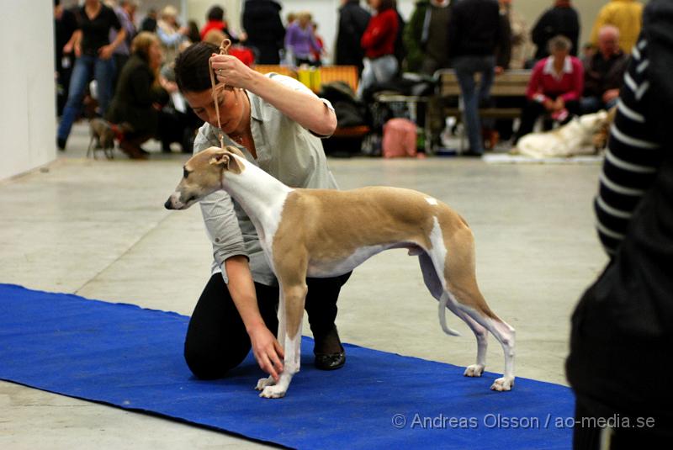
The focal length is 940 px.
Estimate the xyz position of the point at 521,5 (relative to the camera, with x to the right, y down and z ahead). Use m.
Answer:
(4.43, -5.24, 22.31)

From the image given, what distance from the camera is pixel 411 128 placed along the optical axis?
1154 cm

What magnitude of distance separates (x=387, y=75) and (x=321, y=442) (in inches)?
401

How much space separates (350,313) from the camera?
429 cm

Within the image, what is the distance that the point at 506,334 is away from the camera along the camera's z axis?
3.09 m

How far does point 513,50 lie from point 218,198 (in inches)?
464

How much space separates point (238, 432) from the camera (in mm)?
2686

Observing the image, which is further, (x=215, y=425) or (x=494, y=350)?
(x=494, y=350)

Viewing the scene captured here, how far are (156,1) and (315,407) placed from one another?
2149cm

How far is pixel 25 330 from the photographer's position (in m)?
3.87

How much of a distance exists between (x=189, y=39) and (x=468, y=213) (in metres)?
7.90

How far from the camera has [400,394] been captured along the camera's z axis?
3059 millimetres

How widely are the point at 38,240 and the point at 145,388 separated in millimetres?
3113

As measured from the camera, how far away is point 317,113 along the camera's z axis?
3047 mm

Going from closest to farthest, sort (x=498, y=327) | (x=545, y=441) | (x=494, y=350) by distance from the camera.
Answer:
(x=545, y=441), (x=498, y=327), (x=494, y=350)

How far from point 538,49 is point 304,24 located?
4713mm

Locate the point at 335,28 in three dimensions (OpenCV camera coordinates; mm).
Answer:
(-33, -5101, 24234)

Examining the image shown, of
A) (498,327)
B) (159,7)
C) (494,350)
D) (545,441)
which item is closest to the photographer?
(545,441)

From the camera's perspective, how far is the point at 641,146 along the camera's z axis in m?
1.23

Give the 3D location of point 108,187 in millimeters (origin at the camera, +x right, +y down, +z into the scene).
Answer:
(-2087, -340, 8578)

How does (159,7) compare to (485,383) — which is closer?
(485,383)

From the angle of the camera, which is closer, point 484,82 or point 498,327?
point 498,327

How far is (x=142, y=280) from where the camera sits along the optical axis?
4.93 metres
